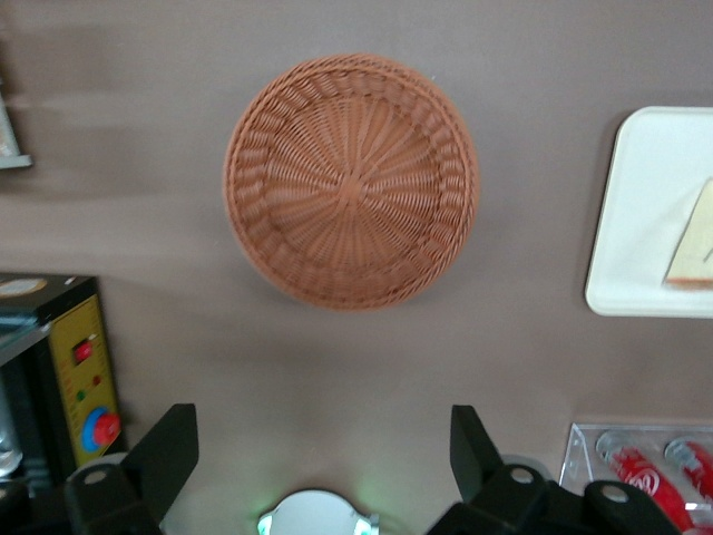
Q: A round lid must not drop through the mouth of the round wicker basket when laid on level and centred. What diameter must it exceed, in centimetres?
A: Around 27.4 cm.
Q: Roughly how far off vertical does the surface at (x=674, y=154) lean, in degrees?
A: Around 90 degrees.
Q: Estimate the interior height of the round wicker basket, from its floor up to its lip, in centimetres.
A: Around 4.9 cm.
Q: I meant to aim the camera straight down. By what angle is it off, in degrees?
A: Around 18 degrees.
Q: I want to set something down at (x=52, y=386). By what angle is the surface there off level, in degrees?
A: Around 69 degrees.
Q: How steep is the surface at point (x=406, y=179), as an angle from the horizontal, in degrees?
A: Around 3 degrees.
